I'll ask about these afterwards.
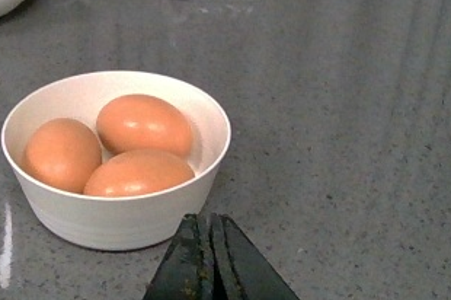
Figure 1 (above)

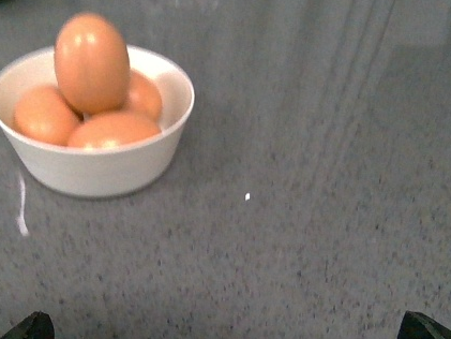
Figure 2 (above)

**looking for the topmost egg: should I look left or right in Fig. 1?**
Left

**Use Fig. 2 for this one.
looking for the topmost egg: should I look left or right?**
Left

